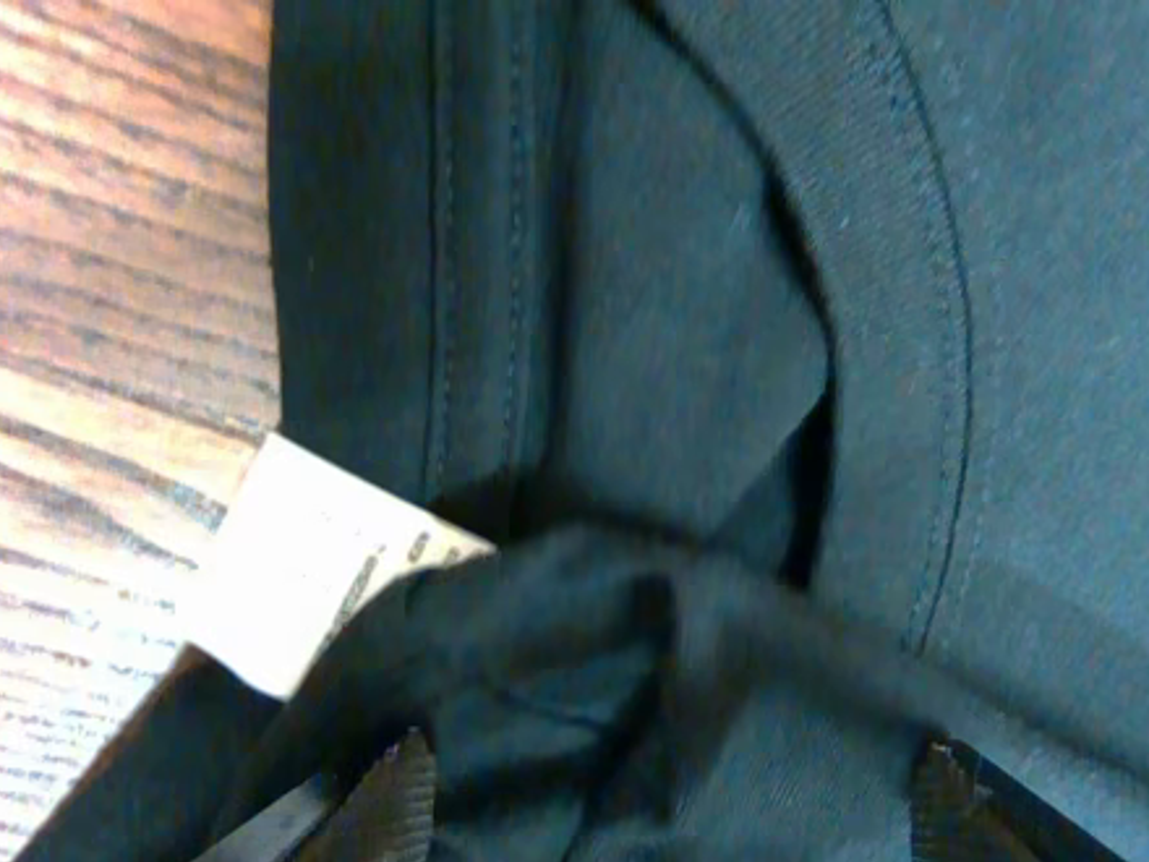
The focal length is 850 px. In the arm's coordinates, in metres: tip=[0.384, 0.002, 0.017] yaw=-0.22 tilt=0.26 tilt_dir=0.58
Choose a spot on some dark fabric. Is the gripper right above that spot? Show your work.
Dark fabric: pixel (957, 304)
Going straight down, the gripper lands at: (646, 687)
Gap right in the picture ≈ 0.041 m
Gap up in the picture ≈ 0.050 m
Picture right, in the arm's axes = (cos(yaw), sin(yaw)) = (cos(-0.22), sin(-0.22)) = (0.976, -0.218)
Picture up, in the arm's axes = (-sin(yaw), cos(yaw)) = (0.218, 0.976)
Move = gap right × picture right + gap up × picture up = 0.041 × (0.976, -0.218) + 0.050 × (0.218, 0.976) = (0.051, 0.040) m
Goal = tip + move = (0.384, 0.002) + (0.051, 0.040) = (0.435, 0.042) m
Distance to move = √(0.051² + 0.040²) = 0.065 m
Lined up (within 0.02 m)? 0.065 ≥ 0.02, so no
